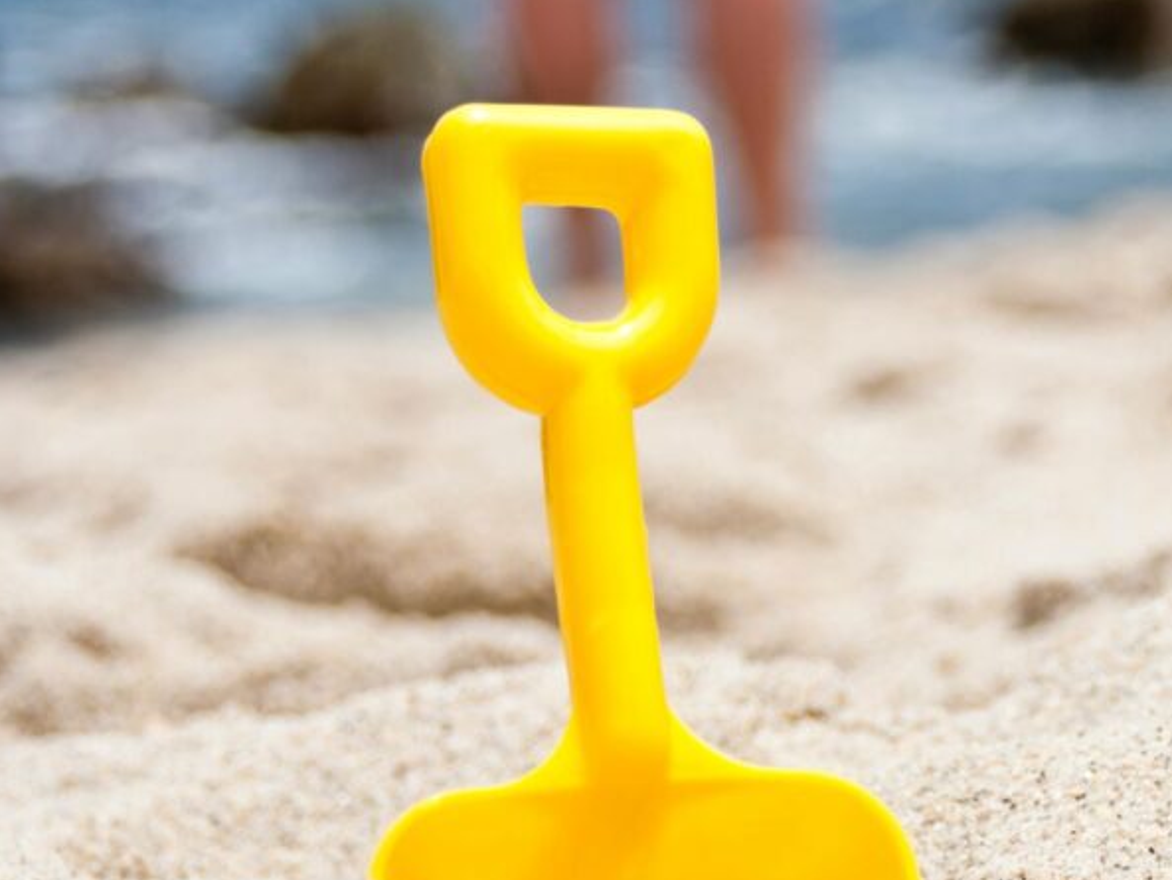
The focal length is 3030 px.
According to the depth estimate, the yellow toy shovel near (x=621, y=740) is 514 mm from the camera.
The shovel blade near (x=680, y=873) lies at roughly 520 mm from the camera.
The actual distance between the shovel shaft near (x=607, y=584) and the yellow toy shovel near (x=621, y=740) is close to 27 mm.
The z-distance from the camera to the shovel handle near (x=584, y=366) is 520 mm.
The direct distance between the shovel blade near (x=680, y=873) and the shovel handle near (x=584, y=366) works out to 88 mm.
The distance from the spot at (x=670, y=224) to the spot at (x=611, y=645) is 75 mm.
